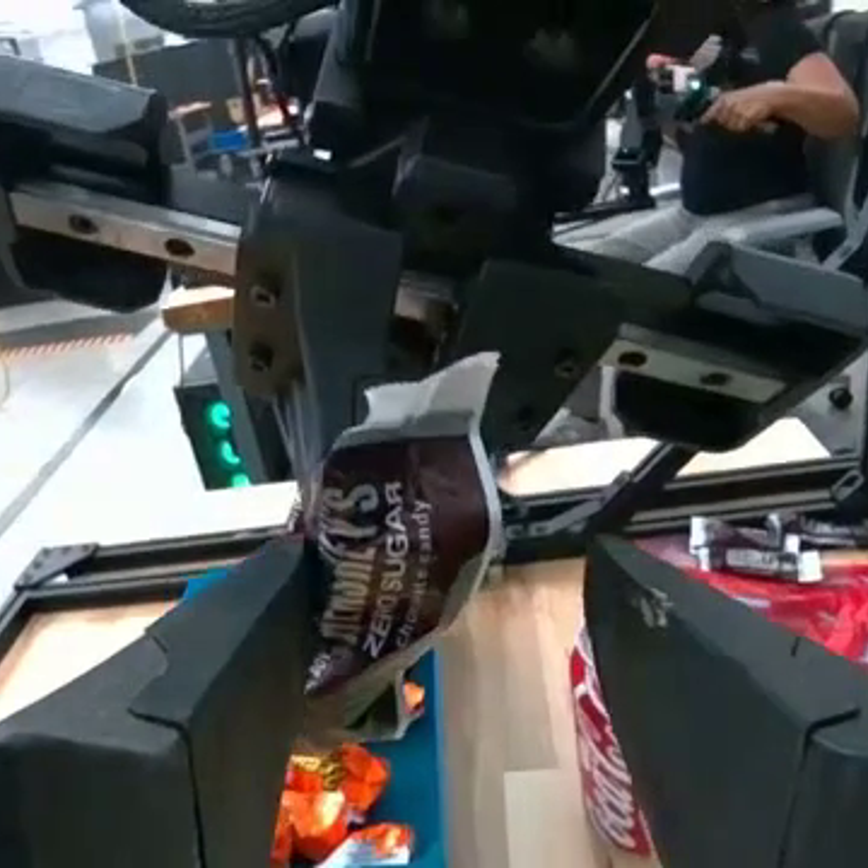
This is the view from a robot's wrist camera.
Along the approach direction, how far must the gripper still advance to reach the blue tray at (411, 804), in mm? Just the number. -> 258
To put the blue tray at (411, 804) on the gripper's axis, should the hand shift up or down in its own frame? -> down
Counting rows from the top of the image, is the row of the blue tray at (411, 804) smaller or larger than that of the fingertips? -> larger
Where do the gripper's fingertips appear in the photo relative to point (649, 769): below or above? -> above
